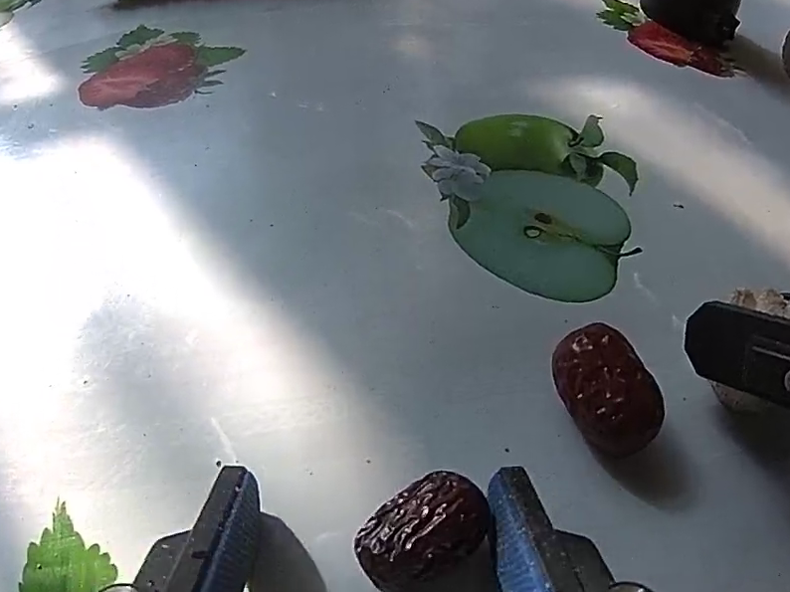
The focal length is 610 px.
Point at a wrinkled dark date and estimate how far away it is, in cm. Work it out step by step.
Location: (429, 525)
Opposite edges: (363, 571), (481, 492)
Apparent size = sqrt((481 - 363)**2 + (571 - 492)**2) = 142 px
Actual size ~ 2.7 cm
Depth = focal length * actual size / apparent size = 610 * 2.7 / 142 = 11.6 cm
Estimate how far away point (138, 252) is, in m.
0.171
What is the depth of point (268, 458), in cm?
13.3
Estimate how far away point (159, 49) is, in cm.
25.2
